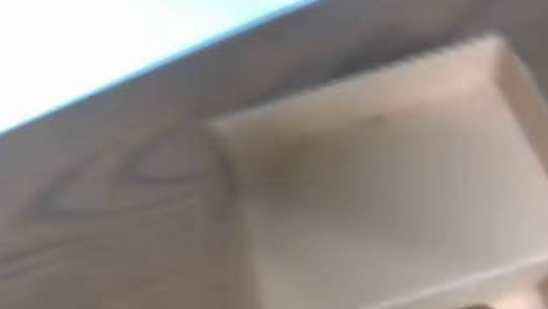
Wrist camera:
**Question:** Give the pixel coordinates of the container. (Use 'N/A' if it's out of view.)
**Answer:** [400, 184]

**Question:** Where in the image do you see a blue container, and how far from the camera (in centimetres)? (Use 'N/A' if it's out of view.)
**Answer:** N/A

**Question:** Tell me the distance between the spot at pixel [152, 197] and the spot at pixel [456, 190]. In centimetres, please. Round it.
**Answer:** Between the spot at pixel [152, 197] and the spot at pixel [456, 190], the distance is 27 cm.

